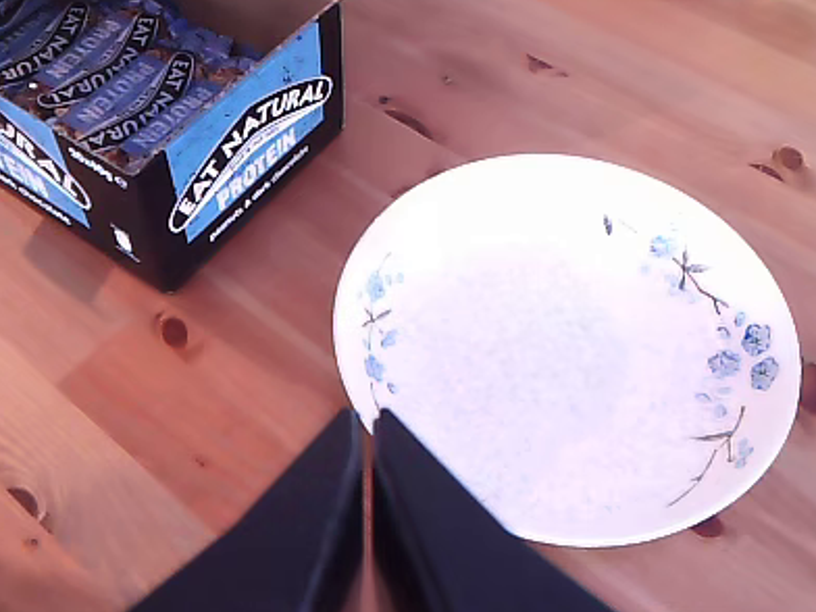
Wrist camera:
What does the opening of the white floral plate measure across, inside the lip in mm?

Roughly 176 millimetres

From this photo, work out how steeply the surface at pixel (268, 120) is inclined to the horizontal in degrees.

Roughly 88°

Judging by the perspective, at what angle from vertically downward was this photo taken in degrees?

Roughly 34°

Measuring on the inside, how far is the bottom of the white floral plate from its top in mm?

Roughly 29 millimetres

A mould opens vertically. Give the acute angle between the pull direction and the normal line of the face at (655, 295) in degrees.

Roughly 10°

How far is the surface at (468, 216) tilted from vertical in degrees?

Roughly 42°

